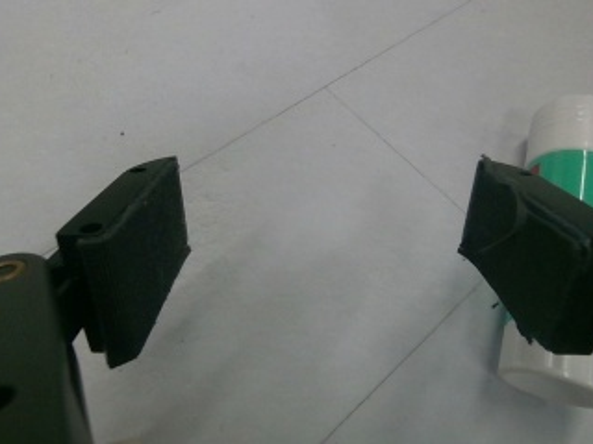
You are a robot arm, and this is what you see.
The camera is separated from the spot at (314, 243) by 13.0 cm.
Measured in 3D, the distance from the spot at (314, 243) to the spot at (108, 237) is 7.2 cm.
Looking through the camera, the spot at (171, 36) is about 17.0 cm away.
The z-distance from the camera to the spot at (193, 217) is 13.2 cm.
Measured from the camera, the spot at (169, 400) is 10.7 cm away.
A straight line from the spot at (171, 36) to the spot at (228, 291) would be 11.6 cm long.
The estimated depth of the spot at (228, 291) from the camera is 12.2 cm.
Of the spot at (82, 49) and the spot at (108, 237), the shallower in depth is the spot at (108, 237).
